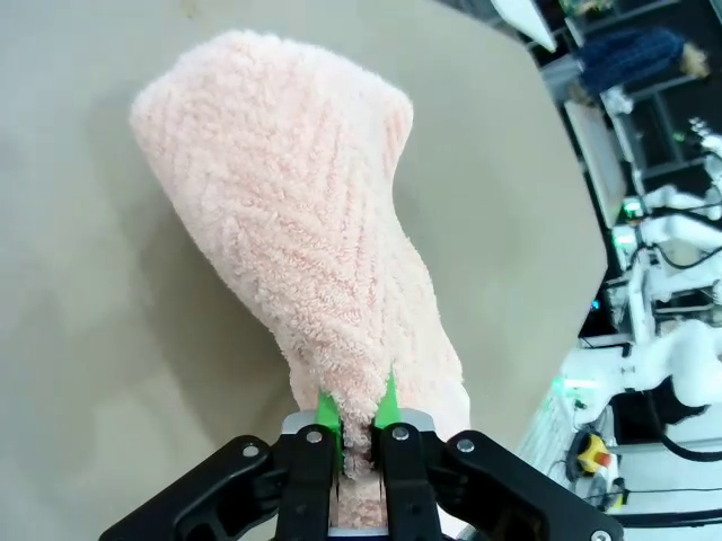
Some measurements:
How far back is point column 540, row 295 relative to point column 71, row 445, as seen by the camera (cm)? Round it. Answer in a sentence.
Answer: Compared with point column 71, row 445, point column 540, row 295 is farther from the lens by 40 centimetres.
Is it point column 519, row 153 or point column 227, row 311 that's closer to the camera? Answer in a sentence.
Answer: Of point column 519, row 153 and point column 227, row 311, nearest the camera position is point column 227, row 311.
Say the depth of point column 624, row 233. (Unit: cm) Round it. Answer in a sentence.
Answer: The camera sees point column 624, row 233 at a depth of 168 centimetres.
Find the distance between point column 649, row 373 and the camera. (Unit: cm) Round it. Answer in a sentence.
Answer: Seen from the camera, point column 649, row 373 lies at a depth of 75 centimetres.
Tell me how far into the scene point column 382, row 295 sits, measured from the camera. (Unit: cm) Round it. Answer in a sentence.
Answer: Along the camera's viewing axis, point column 382, row 295 is 14 centimetres out.
